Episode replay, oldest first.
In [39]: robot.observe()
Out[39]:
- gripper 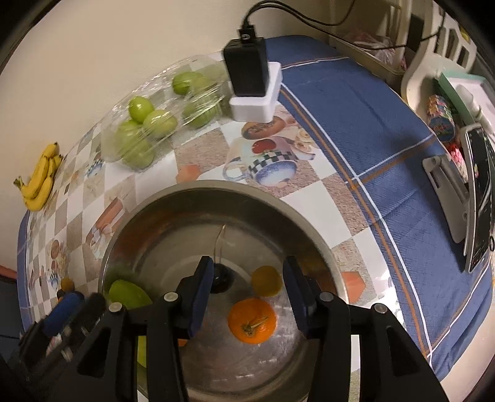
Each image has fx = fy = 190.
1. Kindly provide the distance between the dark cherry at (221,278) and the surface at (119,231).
Roughly 0.114 metres.
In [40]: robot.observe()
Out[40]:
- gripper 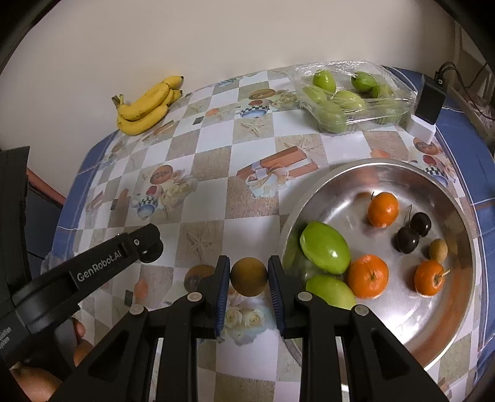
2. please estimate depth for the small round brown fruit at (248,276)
0.115 metres from the camera.
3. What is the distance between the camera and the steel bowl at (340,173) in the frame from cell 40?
Maybe 0.171 metres.
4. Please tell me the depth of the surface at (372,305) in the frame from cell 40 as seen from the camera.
It's roughly 0.138 metres from the lens.
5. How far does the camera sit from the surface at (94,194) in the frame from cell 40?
The camera is 0.377 metres from the surface at (94,194) in the frame from cell 40.
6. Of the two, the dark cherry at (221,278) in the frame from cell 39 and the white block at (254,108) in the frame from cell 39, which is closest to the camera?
The closer one is the dark cherry.
